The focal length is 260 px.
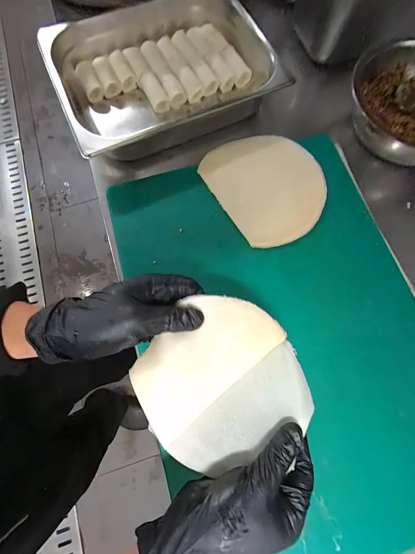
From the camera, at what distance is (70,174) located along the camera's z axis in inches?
57.07

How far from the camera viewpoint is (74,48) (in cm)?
43.3

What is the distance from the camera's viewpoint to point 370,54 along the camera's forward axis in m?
0.404

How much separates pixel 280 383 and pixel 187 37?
56.4 cm

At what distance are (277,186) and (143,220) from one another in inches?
7.62

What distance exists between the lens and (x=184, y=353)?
24.2 cm

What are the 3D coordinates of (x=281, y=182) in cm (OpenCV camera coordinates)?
(10.5, -13.4, 37.4)

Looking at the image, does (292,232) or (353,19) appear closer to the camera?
(292,232)

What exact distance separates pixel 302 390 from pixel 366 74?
1.585 feet

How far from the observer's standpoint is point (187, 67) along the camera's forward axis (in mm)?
428

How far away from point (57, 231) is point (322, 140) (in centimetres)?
135.6

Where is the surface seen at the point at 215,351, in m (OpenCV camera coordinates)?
(0.008, 0.072, 0.252)

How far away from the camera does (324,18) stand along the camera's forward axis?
416 mm

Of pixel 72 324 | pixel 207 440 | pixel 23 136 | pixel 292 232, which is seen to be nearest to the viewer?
pixel 72 324

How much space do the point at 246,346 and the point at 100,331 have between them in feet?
0.446

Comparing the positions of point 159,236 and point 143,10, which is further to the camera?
point 143,10

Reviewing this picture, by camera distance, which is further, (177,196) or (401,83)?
(401,83)

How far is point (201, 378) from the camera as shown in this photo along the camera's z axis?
0.249m

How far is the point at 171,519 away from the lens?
0.685 ft

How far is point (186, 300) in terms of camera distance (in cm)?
24.1

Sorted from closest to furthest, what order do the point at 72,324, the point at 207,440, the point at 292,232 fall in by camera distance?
the point at 72,324 < the point at 207,440 < the point at 292,232

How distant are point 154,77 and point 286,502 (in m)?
0.584

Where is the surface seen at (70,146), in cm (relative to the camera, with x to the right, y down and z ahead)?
(-77.7, -74.0, 149.3)
